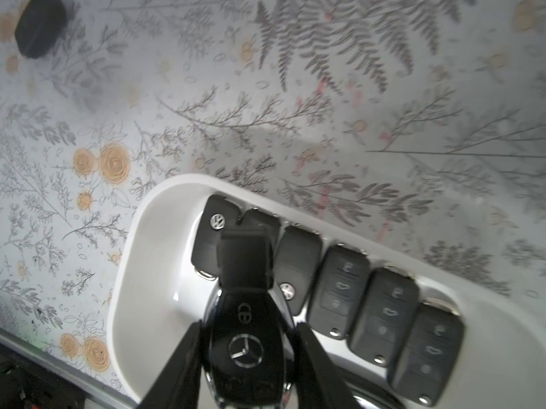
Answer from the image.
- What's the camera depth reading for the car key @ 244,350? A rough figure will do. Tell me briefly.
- Maybe 8 cm.
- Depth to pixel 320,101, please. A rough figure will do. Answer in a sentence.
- It's roughly 19 cm from the lens.
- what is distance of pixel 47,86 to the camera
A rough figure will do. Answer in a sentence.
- The depth is 23 cm.
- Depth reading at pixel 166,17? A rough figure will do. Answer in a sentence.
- The camera is 20 cm from pixel 166,17.
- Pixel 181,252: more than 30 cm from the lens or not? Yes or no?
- No
